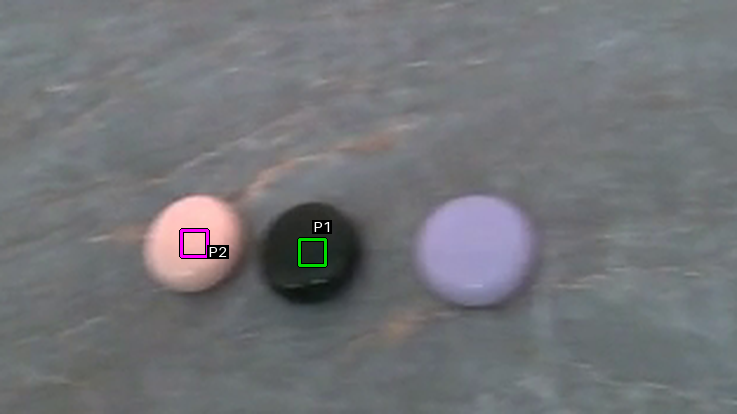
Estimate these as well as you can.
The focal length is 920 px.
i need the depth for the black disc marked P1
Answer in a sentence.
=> From the lens, the black disc marked P1 is about 16.5 in away.
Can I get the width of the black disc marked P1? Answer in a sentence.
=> The width of the black disc marked P1 is 1.9 in.
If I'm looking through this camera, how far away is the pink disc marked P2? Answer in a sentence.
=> The depth of the pink disc marked P2 is 17.6 in.
